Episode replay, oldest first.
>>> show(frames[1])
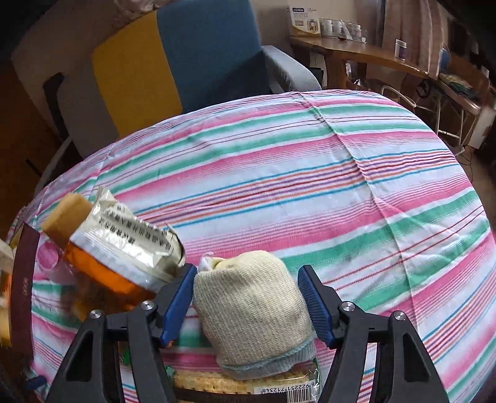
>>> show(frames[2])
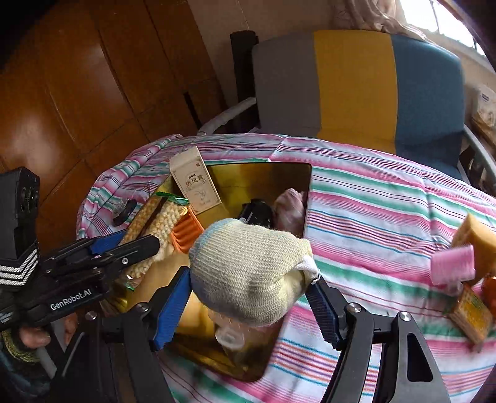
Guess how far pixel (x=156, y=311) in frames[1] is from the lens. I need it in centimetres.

6.9 cm

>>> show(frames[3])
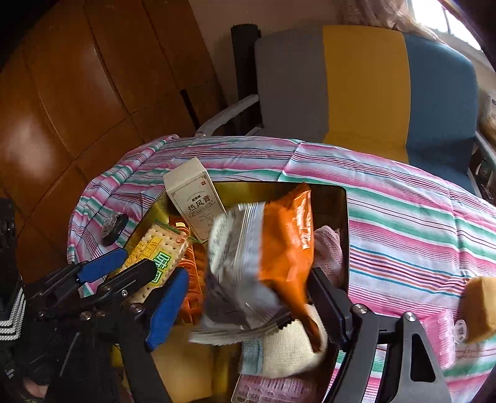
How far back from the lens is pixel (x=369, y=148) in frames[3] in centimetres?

61.7 cm

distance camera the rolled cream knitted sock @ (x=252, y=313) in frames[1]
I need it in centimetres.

8.9 cm

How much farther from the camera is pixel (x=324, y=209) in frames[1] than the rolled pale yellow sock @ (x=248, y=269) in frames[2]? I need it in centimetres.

5.1 cm

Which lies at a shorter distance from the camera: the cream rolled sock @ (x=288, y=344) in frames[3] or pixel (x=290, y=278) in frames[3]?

pixel (x=290, y=278) in frames[3]

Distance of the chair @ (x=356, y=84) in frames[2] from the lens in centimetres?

56.8 cm

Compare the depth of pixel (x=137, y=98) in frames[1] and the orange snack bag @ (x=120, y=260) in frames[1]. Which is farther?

pixel (x=137, y=98) in frames[1]

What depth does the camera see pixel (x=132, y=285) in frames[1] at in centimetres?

9.8 cm

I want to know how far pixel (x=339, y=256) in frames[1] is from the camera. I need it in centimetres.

12.2 cm

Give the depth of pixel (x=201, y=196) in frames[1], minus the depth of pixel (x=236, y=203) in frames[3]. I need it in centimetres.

-9.9 cm

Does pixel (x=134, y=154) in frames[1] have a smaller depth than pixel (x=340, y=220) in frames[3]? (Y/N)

N

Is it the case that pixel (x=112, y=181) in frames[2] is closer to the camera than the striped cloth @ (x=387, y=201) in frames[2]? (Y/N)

N

